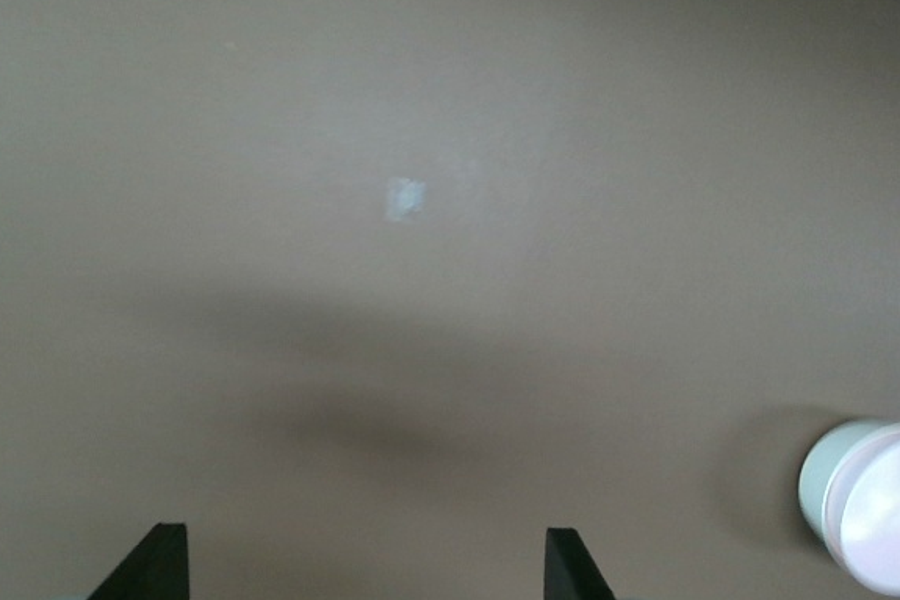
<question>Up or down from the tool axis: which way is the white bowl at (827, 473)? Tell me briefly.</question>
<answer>Move the gripper down.</answer>
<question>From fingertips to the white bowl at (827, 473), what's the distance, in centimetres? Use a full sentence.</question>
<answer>Measured from the fingertips, the white bowl at (827, 473) is 42.4 centimetres away.</answer>
